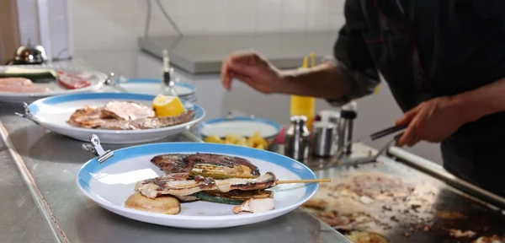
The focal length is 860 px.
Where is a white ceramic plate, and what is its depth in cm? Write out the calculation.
Position in the image: (191, 213)
Edges: (77, 181), (316, 188)
Apparent size = √((316 − 77)² + (188 − 181)²) = 239 px
Real size ≈ 32.5 cm
Depth = focal length × real size / apparent size = 860 × 32.5 / 239 = 116.9 cm
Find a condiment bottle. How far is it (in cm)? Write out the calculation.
Position in the image: (304, 104)
Edges: (304, 58), (309, 130)
Apparent size = √((309 − 304)² + (130 − 58)²) = 72 px
Real size ≈ 20.5 cm
Depth = focal length × real size / apparent size = 860 × 20.5 / 72 = 244.9 cm
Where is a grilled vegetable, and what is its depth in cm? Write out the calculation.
Position in the image: (232, 196)
Edges: (193, 195), (271, 195)
Apparent size = 271 − 193 = 78 px
Real size ≈ 10.2 cm
Depth = focal length × real size / apparent size = 860 × 10.2 / 78 = 112.5 cm
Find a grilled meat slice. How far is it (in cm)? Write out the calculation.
Position in the image: (200, 186)
Edges: (135, 187), (276, 180)
Apparent size = √((276 − 135)² + (187 − 180)²) = 141 px
Real size ≈ 18.3 cm
Depth = focal length × real size / apparent size = 860 × 18.3 / 141 = 111.6 cm
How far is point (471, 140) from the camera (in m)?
2.02
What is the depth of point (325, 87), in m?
2.37
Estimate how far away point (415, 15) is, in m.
2.00
